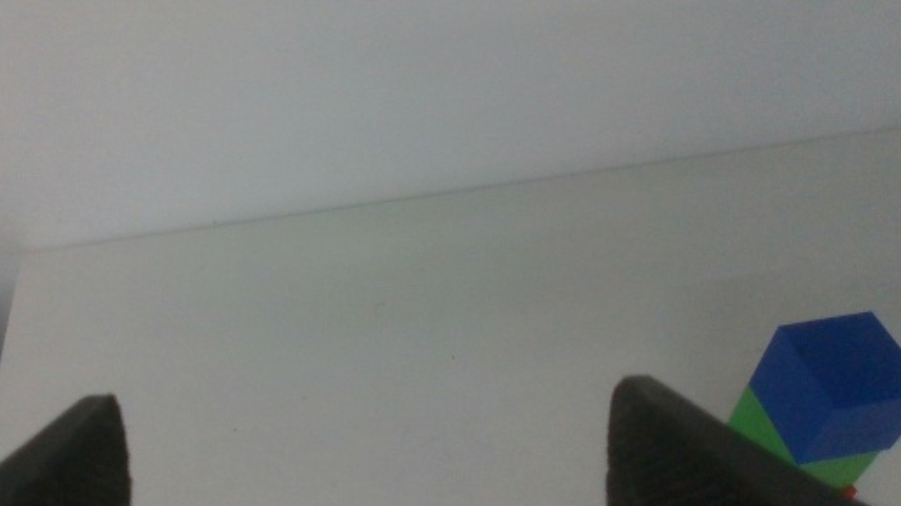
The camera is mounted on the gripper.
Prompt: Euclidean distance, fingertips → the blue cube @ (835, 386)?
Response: 0.348 m

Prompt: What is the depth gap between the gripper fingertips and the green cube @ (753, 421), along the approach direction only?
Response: 0.275 m

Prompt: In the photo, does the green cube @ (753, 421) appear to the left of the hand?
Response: no

